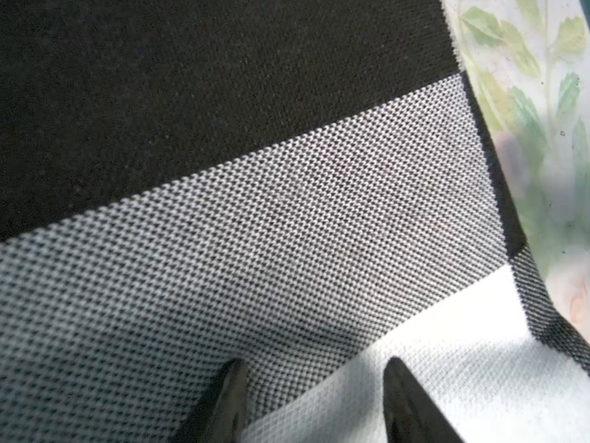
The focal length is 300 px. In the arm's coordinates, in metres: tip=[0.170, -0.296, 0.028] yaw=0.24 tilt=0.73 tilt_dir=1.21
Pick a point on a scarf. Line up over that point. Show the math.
Scarf: pixel (265, 207)
Spot straight below the gripper: (313, 363)
Offset right in the image ≈ -0.019 m
Offset up in the image ≈ 0.045 m
Image right, in the arm's axes = (cos(yaw), sin(yaw)) = (cos(0.24), sin(0.24)) = (0.971, 0.238)
Image up, in the arm's axes = (-sin(yaw), cos(yaw)) = (-0.238, 0.971)
Move = offset right × image right + offset up × image up = -0.019 × (0.971, 0.238) + 0.045 × (-0.238, 0.971) = (-0.029, 0.039) m
New position = tip + move = (0.170, -0.296) + (-0.029, 0.039) = (0.141, -0.257) m
Distance to move = √((-0.029)² + 0.039²) = 0.049 m
Lined up before moving (within 0.02 m)? 0.049 ≥ 0.02, so no
